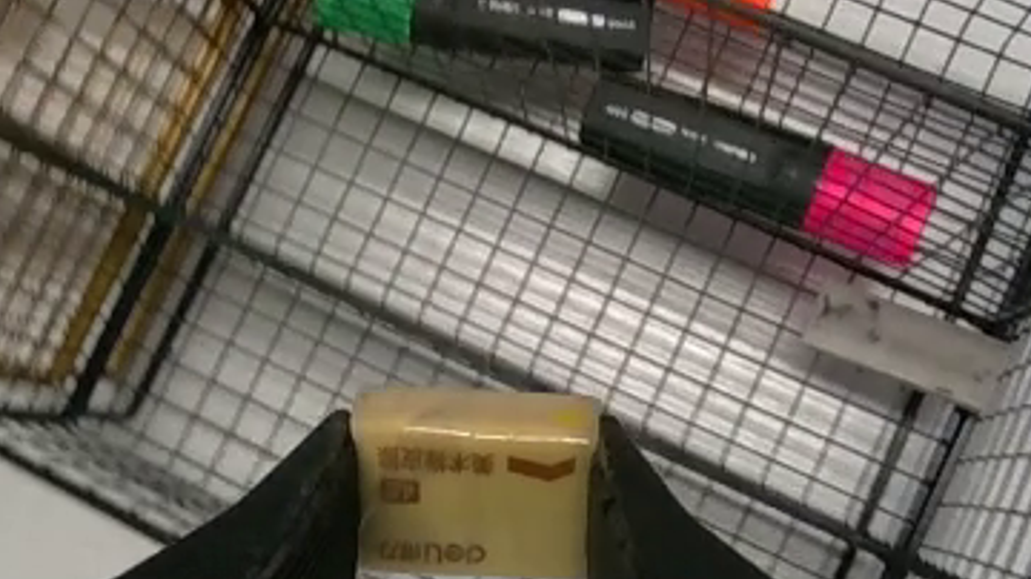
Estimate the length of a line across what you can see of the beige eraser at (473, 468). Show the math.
Real size: about 2.4 cm
Edges: (470, 575), (476, 392)
Size in pixels = sqrt((476 - 470)^2 + (575 - 392)^2) = 183 px
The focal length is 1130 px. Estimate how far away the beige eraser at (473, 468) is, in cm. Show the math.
Depth = focal length * real size / size in pixels = 1130 * 2.4 / 183 = 14.8 cm
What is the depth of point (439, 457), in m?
0.14
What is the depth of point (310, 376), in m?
0.39
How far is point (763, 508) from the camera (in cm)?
36.5
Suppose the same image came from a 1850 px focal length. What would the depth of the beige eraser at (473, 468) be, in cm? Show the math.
Depth = focal length * real size / size in pixels = 1850 * 2.4 / 183 = 24.3 cm
